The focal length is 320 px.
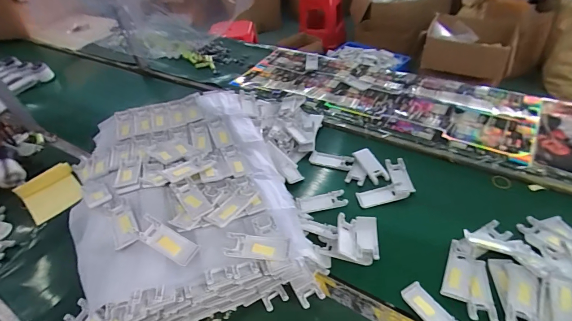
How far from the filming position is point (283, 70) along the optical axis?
3.979ft

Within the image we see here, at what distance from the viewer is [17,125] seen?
3.491 feet

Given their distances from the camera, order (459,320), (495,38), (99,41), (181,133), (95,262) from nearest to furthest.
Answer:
(459,320) < (95,262) < (181,133) < (99,41) < (495,38)

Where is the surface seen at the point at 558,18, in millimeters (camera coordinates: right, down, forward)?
(1718, -898, 1969)

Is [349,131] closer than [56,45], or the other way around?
[349,131]

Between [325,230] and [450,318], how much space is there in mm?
258

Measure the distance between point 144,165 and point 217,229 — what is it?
25.4 centimetres

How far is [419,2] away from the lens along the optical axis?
235.3cm

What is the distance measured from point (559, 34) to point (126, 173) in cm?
262.5

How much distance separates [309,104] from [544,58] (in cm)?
215.9

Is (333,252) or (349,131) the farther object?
(349,131)

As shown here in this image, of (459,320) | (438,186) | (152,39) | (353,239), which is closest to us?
(459,320)

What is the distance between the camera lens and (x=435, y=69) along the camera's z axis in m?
2.104

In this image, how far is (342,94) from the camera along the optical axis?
3.362ft

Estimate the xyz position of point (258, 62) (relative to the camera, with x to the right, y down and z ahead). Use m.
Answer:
(-0.104, -0.381, 1.262)

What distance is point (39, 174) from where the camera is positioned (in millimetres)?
851

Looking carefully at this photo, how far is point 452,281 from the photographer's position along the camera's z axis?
536mm

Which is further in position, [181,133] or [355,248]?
[181,133]

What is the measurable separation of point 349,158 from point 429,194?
20.5cm

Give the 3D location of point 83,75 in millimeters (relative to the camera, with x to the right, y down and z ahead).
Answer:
(-990, -420, 1644)

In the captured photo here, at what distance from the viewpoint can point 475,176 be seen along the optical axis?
71.1 centimetres

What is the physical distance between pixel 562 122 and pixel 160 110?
1050 mm

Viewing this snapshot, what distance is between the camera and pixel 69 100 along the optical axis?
1.561 metres
